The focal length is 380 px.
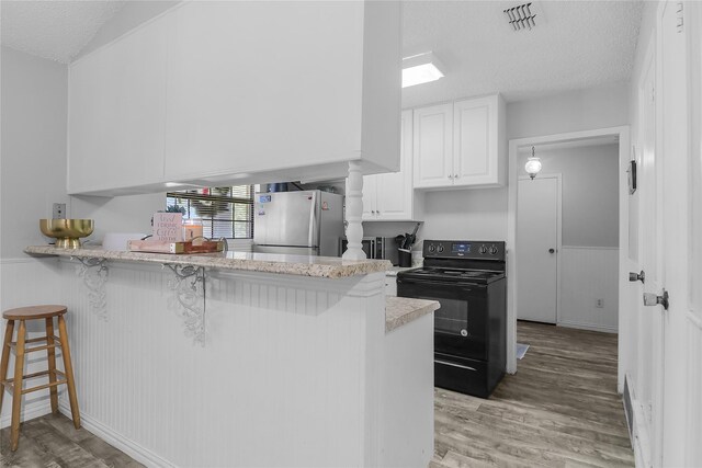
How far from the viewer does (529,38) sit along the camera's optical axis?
7.73ft

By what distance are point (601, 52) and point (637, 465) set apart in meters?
2.47

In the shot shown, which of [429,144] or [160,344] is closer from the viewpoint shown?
[160,344]

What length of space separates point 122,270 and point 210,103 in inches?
45.2

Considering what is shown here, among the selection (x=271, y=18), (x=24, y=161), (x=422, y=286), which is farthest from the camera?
(x=422, y=286)

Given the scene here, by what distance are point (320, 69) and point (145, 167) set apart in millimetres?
1153

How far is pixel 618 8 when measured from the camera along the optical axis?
79.7 inches

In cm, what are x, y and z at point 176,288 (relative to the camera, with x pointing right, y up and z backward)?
(-83, -26, -179)

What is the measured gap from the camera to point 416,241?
3924mm

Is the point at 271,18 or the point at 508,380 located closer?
the point at 271,18

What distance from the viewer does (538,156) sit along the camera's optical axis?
5.46m

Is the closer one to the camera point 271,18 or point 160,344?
point 271,18

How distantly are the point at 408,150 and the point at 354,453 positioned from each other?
2.87m

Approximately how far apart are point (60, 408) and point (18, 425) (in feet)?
1.46

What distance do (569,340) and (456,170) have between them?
2692 millimetres

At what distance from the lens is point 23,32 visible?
2.25m

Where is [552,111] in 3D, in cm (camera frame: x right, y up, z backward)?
(176, 108, -330)

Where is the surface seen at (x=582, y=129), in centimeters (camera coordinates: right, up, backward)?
(196, 88, -318)

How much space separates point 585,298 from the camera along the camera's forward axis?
16.5 ft

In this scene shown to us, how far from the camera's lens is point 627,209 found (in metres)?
2.96

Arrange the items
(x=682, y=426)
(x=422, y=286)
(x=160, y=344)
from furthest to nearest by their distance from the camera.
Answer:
(x=422, y=286), (x=160, y=344), (x=682, y=426)

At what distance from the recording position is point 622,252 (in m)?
3.02

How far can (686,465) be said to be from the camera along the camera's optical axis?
3.26 feet
